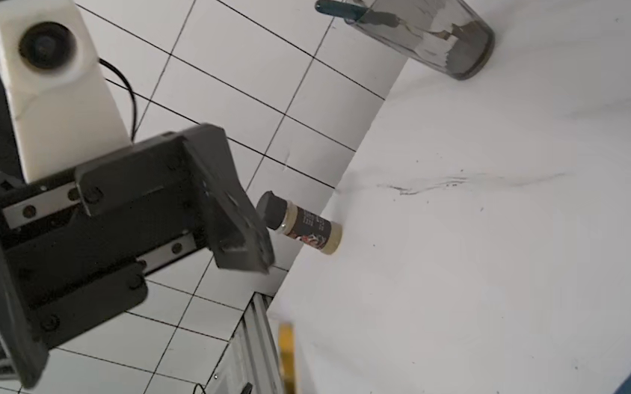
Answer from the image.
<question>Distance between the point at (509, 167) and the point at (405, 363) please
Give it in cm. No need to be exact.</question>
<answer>roughly 18cm</answer>
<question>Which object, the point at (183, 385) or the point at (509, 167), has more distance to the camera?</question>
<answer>the point at (183, 385)</answer>
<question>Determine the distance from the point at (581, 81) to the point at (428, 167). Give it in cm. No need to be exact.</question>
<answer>roughly 17cm</answer>
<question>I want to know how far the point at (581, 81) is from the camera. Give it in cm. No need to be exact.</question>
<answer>roughly 40cm</answer>
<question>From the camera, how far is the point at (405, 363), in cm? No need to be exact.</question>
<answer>roughly 46cm</answer>
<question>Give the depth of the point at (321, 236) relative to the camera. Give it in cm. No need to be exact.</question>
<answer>roughly 62cm</answer>
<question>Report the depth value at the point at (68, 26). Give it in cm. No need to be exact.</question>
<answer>roughly 18cm</answer>
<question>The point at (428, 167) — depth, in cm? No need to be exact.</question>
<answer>roughly 53cm</answer>
